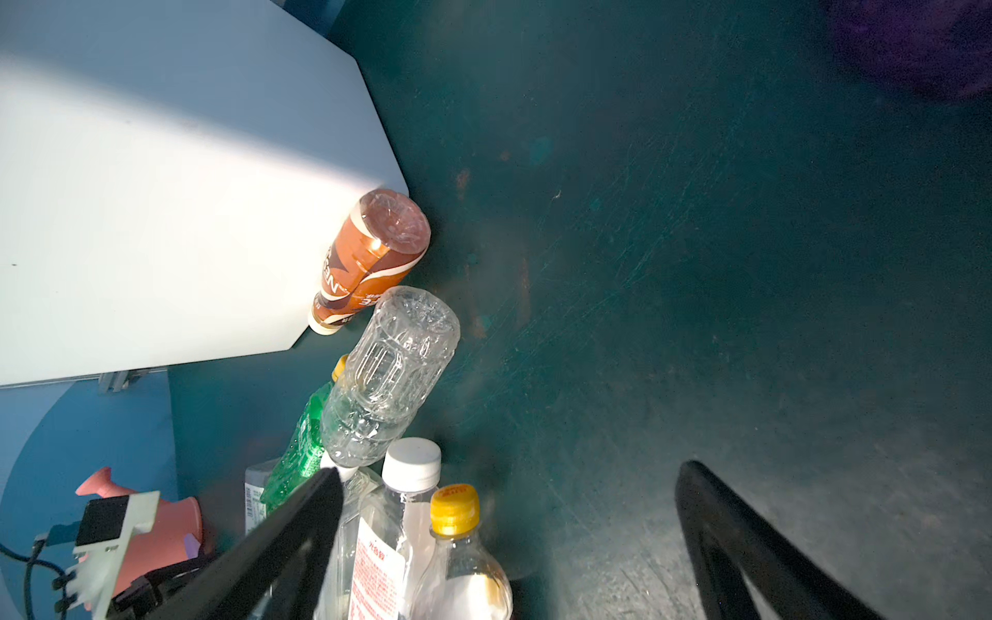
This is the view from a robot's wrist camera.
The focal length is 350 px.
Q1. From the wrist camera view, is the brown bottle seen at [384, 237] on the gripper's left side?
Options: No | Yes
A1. Yes

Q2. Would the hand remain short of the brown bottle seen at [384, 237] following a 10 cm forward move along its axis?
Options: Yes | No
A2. Yes

